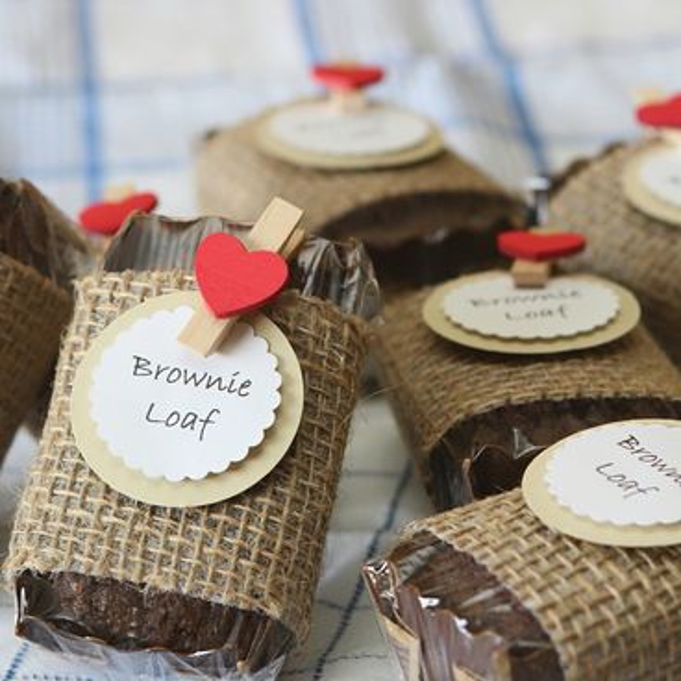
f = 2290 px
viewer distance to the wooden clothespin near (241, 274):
478 millimetres
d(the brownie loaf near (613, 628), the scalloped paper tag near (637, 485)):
37 millimetres
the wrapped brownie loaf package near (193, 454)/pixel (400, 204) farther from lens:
Pixel (400, 204)
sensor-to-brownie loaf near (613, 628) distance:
430 millimetres
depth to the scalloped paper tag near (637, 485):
456 millimetres
